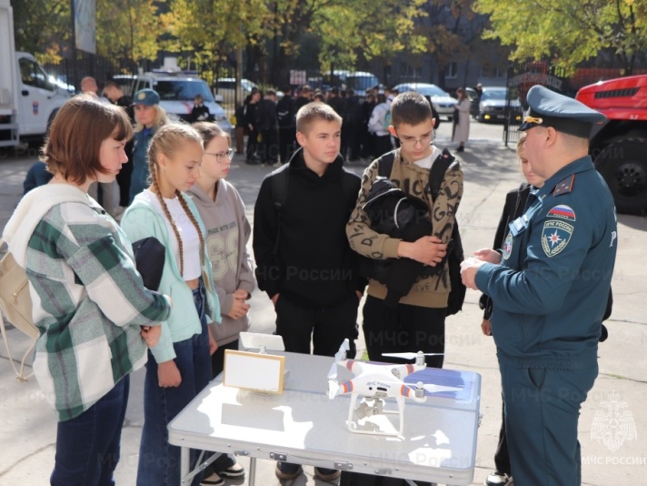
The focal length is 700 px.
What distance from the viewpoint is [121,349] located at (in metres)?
2.45

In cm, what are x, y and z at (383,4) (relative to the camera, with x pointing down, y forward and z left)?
(-919, 2702, -233)

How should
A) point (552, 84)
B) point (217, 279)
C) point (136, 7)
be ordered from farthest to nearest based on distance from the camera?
point (136, 7) > point (552, 84) > point (217, 279)

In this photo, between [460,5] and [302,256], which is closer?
[302,256]

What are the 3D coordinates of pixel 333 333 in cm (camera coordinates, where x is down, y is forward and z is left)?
(46, 358, -5)

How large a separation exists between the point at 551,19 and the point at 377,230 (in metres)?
15.9

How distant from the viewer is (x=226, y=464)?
355 cm

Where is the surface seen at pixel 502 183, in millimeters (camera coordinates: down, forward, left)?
(-1158, 13664, -3475)

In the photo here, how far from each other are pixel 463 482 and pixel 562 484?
2.25ft

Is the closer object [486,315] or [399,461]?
[399,461]

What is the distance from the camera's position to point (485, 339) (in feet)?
18.4

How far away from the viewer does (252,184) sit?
13.1 meters

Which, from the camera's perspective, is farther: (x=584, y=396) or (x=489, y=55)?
(x=489, y=55)

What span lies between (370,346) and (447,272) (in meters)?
0.52

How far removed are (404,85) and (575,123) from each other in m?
28.9

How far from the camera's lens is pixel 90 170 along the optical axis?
232 centimetres

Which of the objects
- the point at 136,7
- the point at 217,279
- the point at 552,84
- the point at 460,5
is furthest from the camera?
the point at 460,5

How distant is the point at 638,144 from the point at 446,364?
6.37m

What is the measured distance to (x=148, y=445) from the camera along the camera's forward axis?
2.87m

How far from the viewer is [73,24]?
14.8 m

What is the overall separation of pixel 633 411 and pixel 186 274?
118 inches

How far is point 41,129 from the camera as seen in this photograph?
53.2 feet

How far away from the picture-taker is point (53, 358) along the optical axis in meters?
2.35
